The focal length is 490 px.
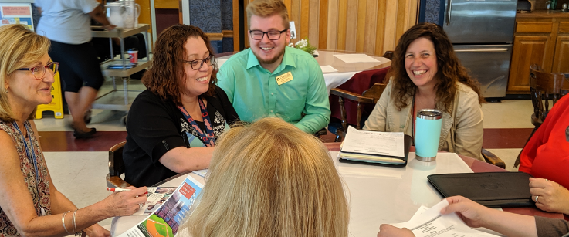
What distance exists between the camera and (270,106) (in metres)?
2.81

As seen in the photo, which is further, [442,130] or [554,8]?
[554,8]

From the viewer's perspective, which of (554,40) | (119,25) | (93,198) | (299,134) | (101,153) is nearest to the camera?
(299,134)

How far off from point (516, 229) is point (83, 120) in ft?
13.8

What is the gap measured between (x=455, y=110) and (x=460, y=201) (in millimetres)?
950

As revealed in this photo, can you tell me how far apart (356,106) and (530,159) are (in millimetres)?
1351

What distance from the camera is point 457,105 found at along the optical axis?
2270 mm

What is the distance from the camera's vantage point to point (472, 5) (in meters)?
5.83

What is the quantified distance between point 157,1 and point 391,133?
16.8 feet

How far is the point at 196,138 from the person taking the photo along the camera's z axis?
2001 millimetres

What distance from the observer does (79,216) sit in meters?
1.58

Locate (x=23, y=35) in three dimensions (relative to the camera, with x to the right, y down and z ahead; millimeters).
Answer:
(-930, -294, 1707)

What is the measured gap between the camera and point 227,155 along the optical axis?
0.84 metres

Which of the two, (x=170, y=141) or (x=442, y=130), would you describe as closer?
(x=170, y=141)

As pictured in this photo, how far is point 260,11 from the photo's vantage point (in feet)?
8.82

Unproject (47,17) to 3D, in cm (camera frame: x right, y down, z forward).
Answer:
(-218, -93, 442)

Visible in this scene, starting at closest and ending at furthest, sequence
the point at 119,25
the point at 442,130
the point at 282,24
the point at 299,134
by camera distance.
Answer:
the point at 299,134 < the point at 442,130 < the point at 282,24 < the point at 119,25

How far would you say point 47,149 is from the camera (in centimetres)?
427

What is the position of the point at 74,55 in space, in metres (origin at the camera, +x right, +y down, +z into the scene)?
(-1.98, -0.59, 4.53)

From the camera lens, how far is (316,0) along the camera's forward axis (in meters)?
5.82

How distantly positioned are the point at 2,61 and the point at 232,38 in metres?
4.36

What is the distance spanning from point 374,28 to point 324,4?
2.25ft

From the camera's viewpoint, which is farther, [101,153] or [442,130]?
[101,153]
